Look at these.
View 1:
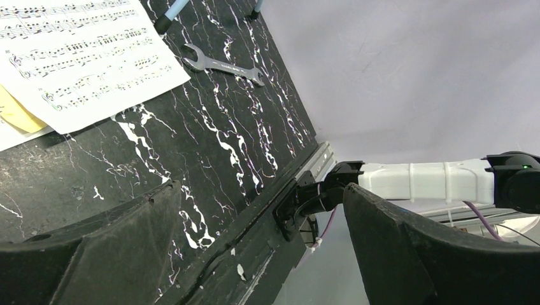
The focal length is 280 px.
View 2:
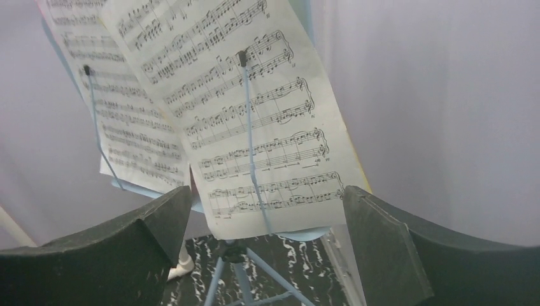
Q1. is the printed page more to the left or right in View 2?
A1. left

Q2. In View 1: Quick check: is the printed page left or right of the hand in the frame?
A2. left

